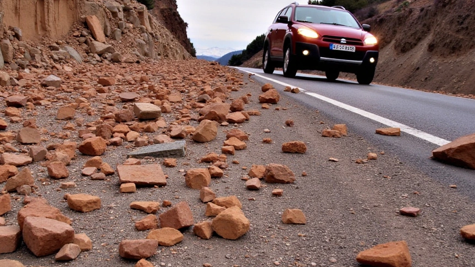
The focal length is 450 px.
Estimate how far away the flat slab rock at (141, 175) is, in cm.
302.5
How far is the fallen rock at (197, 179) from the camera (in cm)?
296.3
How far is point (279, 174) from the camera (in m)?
3.041
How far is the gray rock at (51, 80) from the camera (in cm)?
709.8
